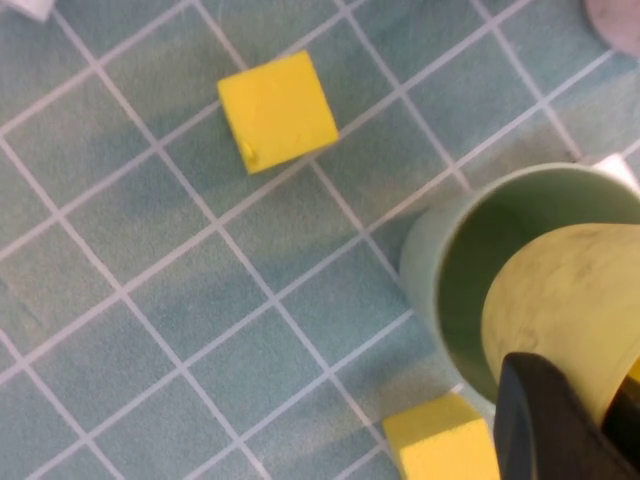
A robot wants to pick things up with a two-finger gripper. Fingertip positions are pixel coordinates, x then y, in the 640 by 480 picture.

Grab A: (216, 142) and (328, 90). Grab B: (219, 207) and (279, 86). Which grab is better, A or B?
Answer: A

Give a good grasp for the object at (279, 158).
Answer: [[208, 150], [343, 99]]

